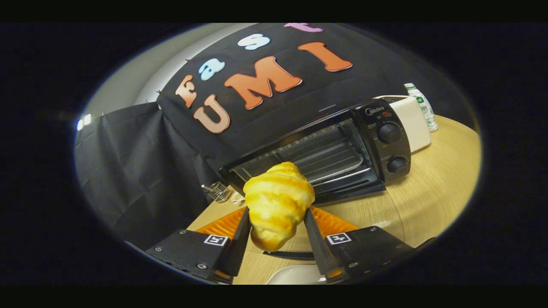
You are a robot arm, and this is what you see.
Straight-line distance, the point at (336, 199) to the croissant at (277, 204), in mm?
My estimate is 196 mm.
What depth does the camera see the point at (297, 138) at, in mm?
It's about 232 mm away.
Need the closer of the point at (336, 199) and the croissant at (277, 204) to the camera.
It's the croissant at (277, 204).
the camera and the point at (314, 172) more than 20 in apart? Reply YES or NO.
NO
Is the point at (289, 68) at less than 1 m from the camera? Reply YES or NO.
YES
